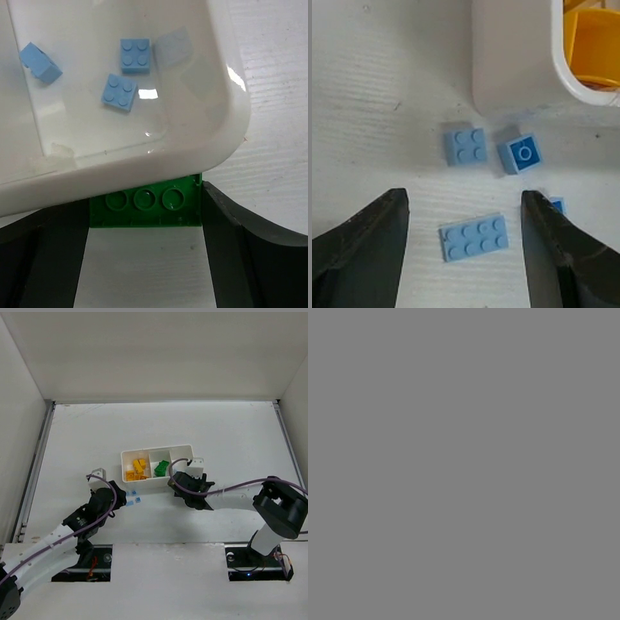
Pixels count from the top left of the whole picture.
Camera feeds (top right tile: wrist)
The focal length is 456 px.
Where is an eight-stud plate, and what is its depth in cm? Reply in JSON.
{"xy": [474, 236], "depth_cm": 21.2}
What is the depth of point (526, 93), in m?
0.159
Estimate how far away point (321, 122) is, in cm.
18.9
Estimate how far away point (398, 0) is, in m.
0.207
